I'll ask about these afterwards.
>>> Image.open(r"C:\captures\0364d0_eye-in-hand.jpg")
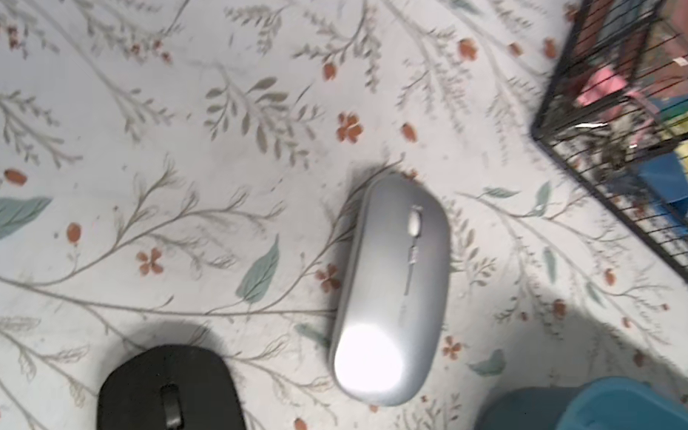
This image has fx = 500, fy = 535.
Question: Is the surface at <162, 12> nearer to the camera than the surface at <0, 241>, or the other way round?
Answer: The surface at <0, 241>, it seems.

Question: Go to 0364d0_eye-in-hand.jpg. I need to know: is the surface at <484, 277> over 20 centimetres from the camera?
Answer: Yes.

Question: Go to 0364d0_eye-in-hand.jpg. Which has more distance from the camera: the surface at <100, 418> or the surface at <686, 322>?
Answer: My answer is the surface at <686, 322>.

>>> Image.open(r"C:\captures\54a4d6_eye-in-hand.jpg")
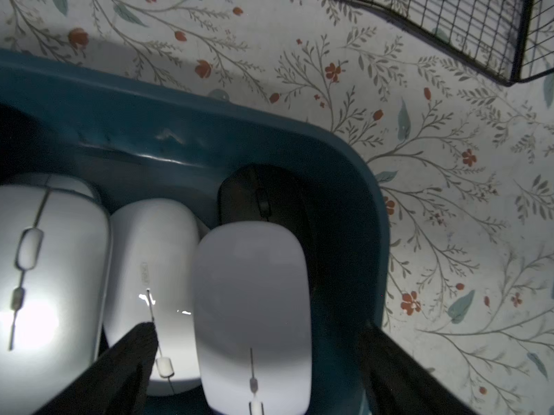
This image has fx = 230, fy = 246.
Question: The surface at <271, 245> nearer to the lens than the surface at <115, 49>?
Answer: Yes.

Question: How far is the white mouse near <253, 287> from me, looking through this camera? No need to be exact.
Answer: I'd estimate 11 centimetres.

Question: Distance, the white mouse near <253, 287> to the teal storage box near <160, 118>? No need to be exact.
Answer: It's about 9 centimetres.

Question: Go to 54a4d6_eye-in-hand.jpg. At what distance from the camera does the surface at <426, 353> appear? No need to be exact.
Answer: Around 21 centimetres.

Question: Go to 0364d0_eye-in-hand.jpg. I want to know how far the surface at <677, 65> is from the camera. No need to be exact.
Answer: It's roughly 32 centimetres from the lens.

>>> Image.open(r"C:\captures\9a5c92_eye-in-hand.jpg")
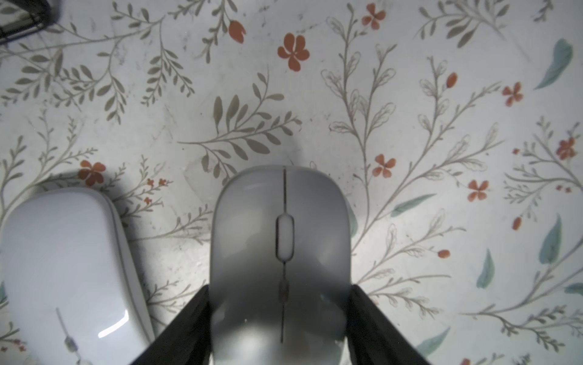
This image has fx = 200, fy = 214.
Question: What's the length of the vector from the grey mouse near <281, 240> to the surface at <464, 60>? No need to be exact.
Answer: approx 15 centimetres

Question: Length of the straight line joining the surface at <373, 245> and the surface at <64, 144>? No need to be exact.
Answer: It's about 19 centimetres.

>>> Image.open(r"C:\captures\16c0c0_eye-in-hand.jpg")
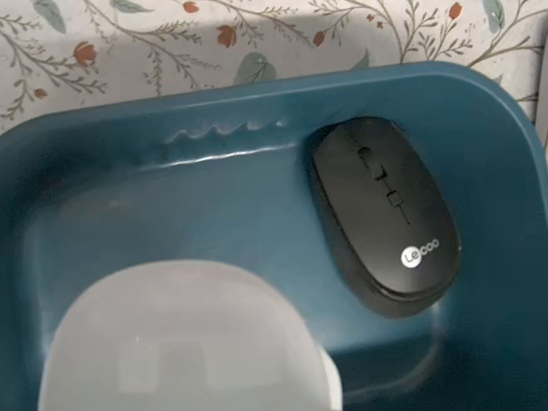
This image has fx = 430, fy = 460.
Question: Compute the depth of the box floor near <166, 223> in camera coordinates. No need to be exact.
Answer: 22 centimetres from the camera.

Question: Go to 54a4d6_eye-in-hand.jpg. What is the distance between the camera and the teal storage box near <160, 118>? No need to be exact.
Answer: Approximately 11 centimetres.

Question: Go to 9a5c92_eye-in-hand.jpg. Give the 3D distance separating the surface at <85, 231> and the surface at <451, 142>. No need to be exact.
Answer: ~21 centimetres

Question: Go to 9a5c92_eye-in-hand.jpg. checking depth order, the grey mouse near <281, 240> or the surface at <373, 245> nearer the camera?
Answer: That's the grey mouse near <281, 240>.

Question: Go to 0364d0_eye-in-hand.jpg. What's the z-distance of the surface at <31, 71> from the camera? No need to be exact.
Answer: Close to 21 centimetres.

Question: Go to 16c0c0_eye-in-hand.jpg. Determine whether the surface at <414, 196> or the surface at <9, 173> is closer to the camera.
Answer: The surface at <9, 173> is closest.

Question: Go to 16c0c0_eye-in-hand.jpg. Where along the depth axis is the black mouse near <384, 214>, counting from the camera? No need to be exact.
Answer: Roughly 22 centimetres.

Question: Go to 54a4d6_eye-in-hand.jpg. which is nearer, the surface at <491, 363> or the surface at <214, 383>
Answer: The nearer one is the surface at <214, 383>.

